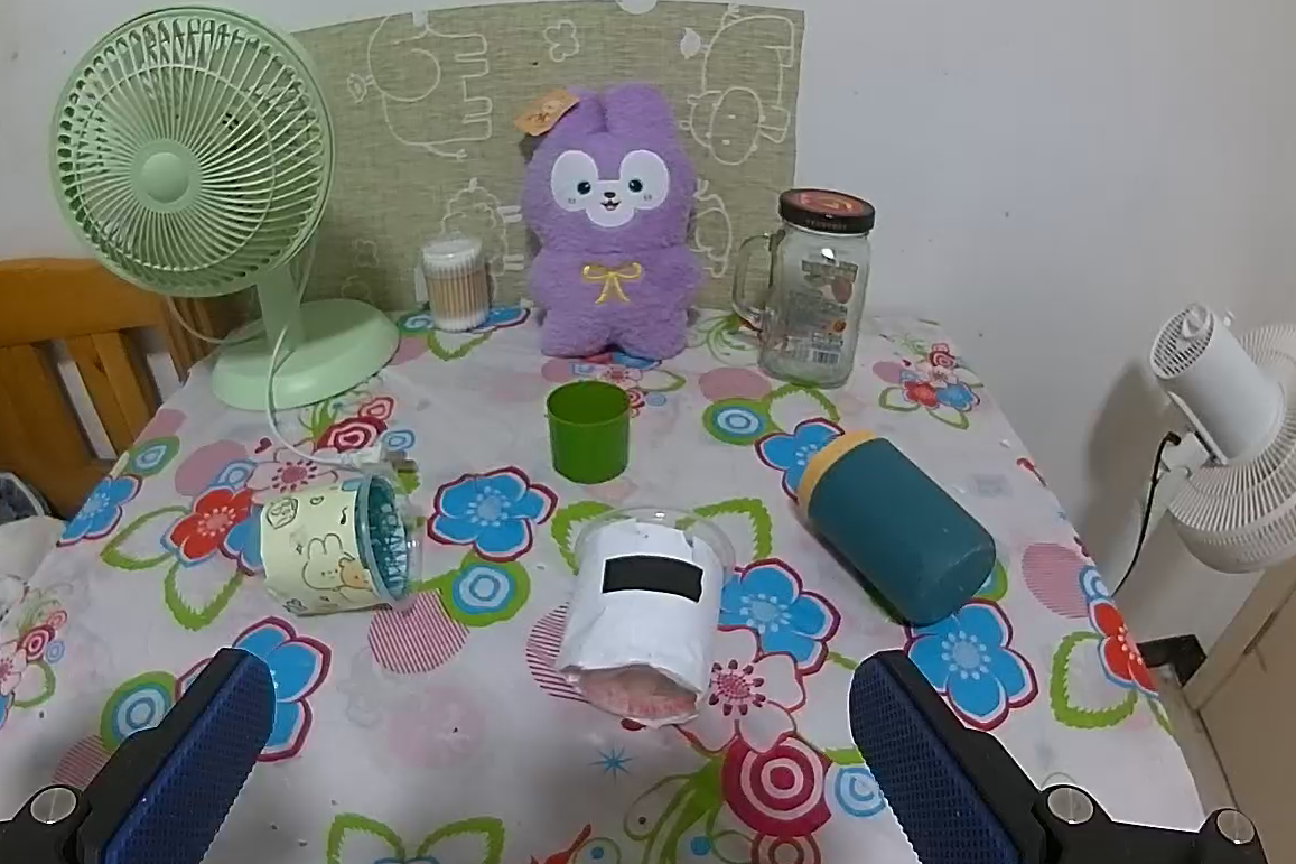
### For grasp planning: is the width of the white-wrapped cup @ x=642, y=607 more than 12 cm? True or false?
False

### If the white-wrapped cup @ x=642, y=607 is your reference, is the small green cup @ x=588, y=428 up or down in this image?
up

### In this gripper camera view, is the small green cup @ x=588, y=428 too wide to fit between fingers that open to 7.7 cm? True or false?
False

### From the camera's point of view, does the small green cup @ x=588, y=428 need to move closer or farther to get to the white-wrapped cup @ x=642, y=607?
closer

